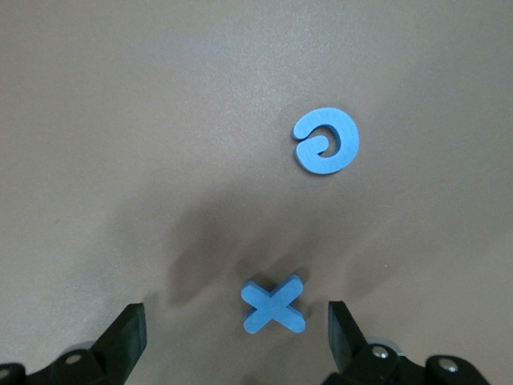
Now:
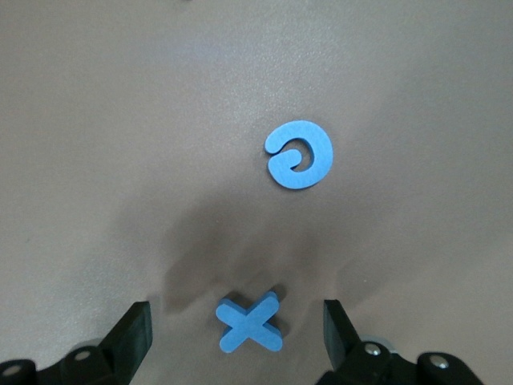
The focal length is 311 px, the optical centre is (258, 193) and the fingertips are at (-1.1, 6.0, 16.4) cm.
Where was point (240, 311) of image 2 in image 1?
[264, 293]
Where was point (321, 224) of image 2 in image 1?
[345, 210]
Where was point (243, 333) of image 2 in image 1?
[267, 314]
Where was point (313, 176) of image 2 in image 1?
[339, 161]
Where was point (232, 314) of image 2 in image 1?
[256, 295]
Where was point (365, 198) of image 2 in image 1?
[388, 185]
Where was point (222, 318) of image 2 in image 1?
[247, 299]
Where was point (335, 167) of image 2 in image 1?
[360, 153]
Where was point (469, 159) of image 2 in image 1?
[488, 149]
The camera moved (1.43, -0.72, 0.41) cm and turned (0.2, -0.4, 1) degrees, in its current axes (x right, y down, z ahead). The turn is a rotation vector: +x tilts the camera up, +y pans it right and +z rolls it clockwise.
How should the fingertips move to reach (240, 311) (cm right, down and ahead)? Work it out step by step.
Same point in image 1: (264, 293)
Lens distortion: small
Corrected for the turn = (264, 293) rotated by (-0.2, 0.4, -1) degrees = (268, 294)
Parallax in x = 268 - 240 = 28 px
Pixels from centre = 268 - 258 = 10 px
Depth = (focal length * move right - pixels from centre * move ahead) / parallax = (311 * 1.43 - 10 * 0.41) / 28 = (444.73 - 4.1) / 28 = 440.63 / 28 = 15.7 cm
Right of the camera = (x - centre x) * depth / focal length = (240 - 258) * 15.7 / 311 = -0.9 cm
Down from the camera = (y - centre y) * depth / focal length = (311 - 193) * 15.7 / 311 = 6.0 cm
From the fingertips = (right, down, depth) - fingertips = (-0.9, 6.0, 15.7) - (-1.1, 6.0, 16.4) = (0.2, 0.0, -0.7) cm
Between the fingers? yes
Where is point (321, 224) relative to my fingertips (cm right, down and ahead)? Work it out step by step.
Same point in image 1: (345, 210)
Lens distortion: small
Corrected for the turn = (345, 210) rotated by (-0.2, 0.4, -1) degrees = (348, 210)
Parallax in x = 348 - 321 = 27 px
Pixels from centre = 348 - 258 = 90 px
Depth = (focal length * move right - pixels from centre * move ahead) / parallax = (311 * 1.43 - 90 * 0.41) / 27 = (444.73 - 36.9) / 27 = 407.83 / 27 = 15.1 cm
Right of the camera = (x - centre x) * depth / focal length = (321 - 258) * 15.1 / 311 = 3.1 cm
Down from the camera = (y - centre y) * depth / focal length = (224 - 193) * 15.1 / 311 = 1.5 cm
From the fingertips = (right, down, depth) - fingertips = (3.1, 1.5, 15.1) - (-1.1, 6.0, 16.4) = (4.2, -4.5, -1.3) cm
Between the fingers? no
